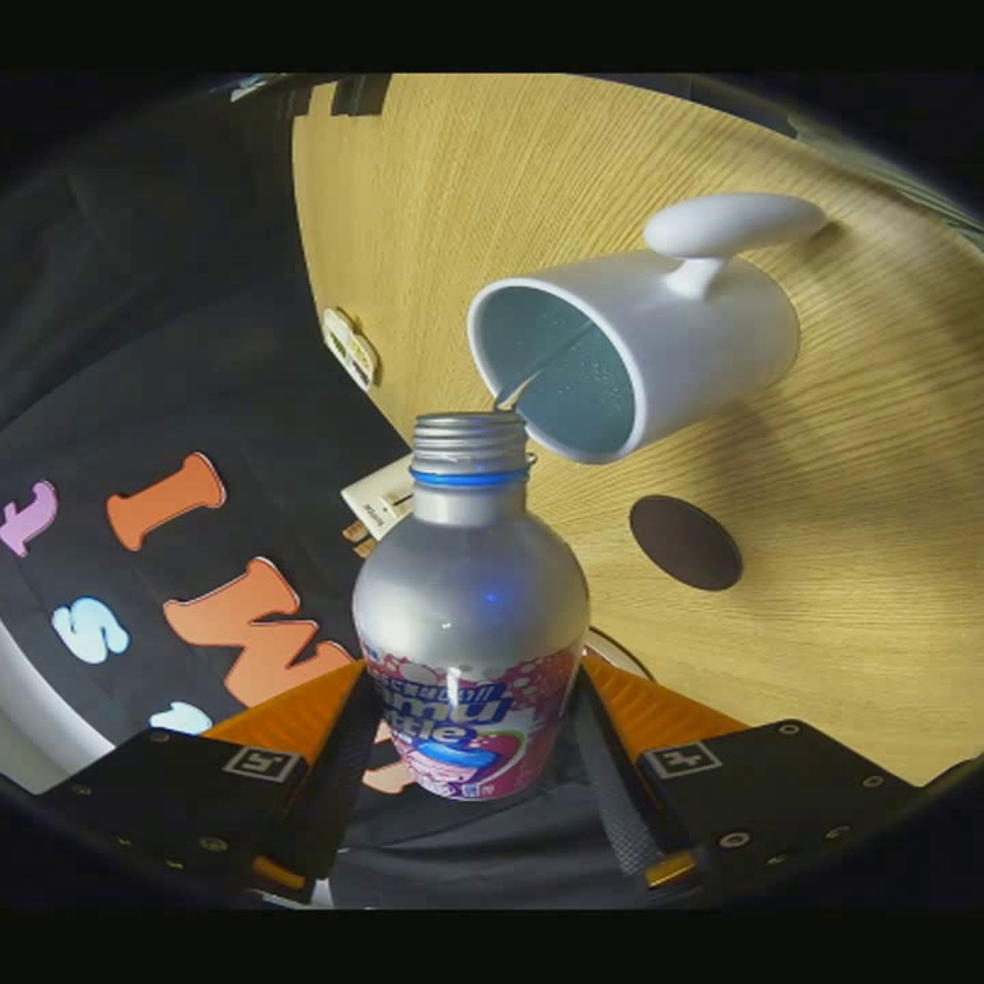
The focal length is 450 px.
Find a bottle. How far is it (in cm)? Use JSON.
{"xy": [469, 602], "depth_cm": 9.6}
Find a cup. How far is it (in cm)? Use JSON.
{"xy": [667, 342], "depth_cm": 8.3}
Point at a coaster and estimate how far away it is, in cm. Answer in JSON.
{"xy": [685, 543], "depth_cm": 22.2}
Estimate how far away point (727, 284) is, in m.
0.085
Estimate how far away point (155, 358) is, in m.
0.618
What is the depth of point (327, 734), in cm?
9.3
